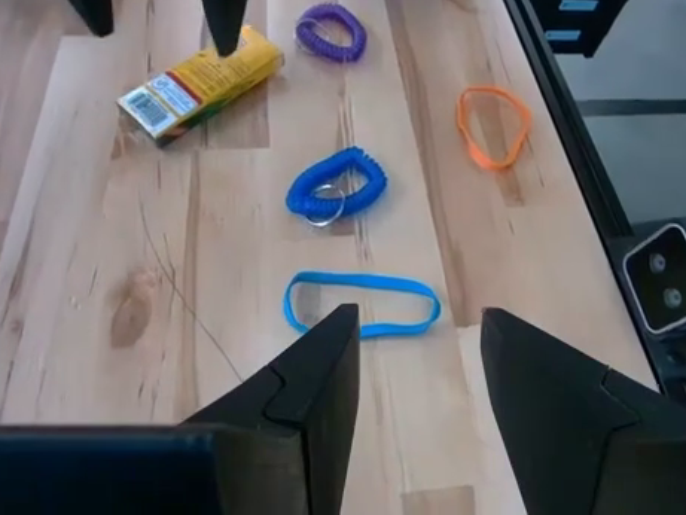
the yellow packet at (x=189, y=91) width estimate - 3.5 cm
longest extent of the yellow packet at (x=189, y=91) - 9.5 cm
